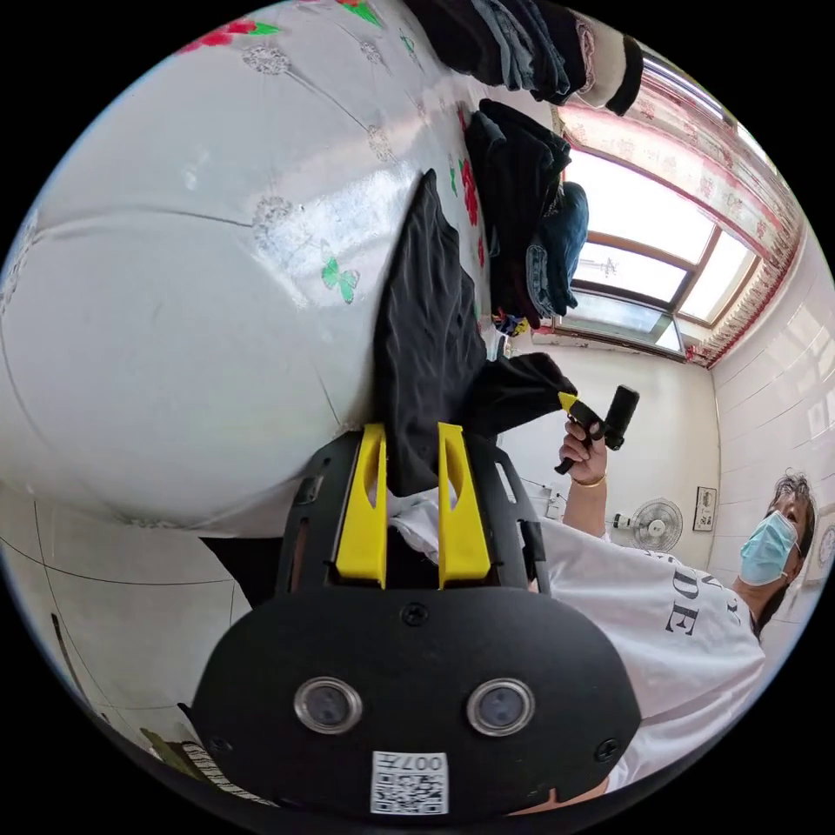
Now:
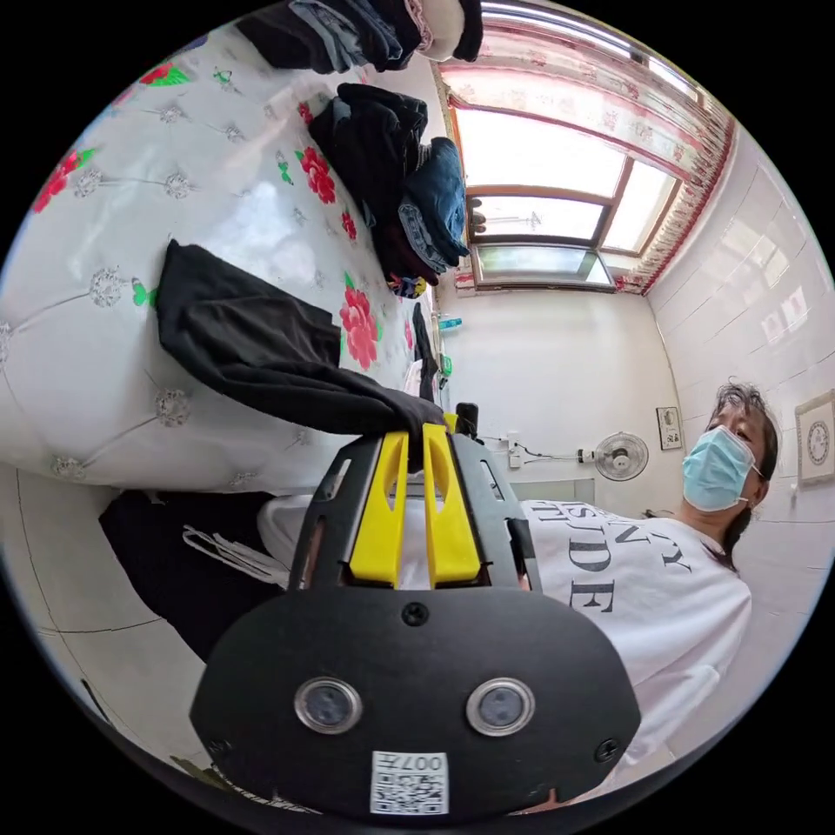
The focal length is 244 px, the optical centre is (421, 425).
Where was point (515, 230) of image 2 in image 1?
[600, 279]
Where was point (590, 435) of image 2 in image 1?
[629, 501]
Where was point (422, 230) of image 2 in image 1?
[542, 274]
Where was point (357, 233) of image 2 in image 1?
[484, 261]
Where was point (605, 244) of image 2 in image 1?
[682, 310]
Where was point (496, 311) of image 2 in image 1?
[566, 357]
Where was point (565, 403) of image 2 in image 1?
[614, 464]
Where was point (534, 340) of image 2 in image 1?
[598, 394]
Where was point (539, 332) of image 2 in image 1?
[604, 388]
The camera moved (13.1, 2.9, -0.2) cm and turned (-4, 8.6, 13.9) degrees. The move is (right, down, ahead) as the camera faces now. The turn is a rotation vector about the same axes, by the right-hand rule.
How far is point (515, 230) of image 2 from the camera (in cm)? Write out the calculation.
Same point in image 1: (600, 279)
Lens distortion: too large to triangulate
Estimated depth ≈ 174.0 cm
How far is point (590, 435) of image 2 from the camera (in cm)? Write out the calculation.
Same point in image 1: (629, 501)
Lens distortion: too large to triangulate
Estimated depth ≈ 178.6 cm
